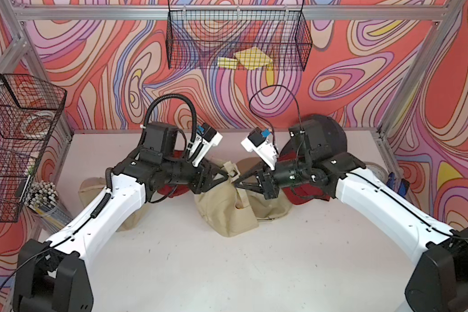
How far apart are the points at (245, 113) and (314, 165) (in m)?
0.63
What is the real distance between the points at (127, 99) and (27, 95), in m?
0.31
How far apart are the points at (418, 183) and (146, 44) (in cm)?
97.2
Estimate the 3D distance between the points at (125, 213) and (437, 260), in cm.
46.4
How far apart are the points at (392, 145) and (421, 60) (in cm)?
32.9
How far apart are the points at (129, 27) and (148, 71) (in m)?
0.15
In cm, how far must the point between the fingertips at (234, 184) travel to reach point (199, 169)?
11.1
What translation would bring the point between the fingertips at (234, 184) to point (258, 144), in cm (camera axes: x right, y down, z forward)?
4.6, -8.9, -7.0
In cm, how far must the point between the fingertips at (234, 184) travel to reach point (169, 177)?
16.3
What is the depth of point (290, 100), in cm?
118.3
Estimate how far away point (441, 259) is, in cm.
44.2
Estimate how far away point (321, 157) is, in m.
0.66
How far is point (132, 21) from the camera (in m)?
0.95
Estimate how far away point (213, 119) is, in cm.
124.0
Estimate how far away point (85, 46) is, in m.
1.01
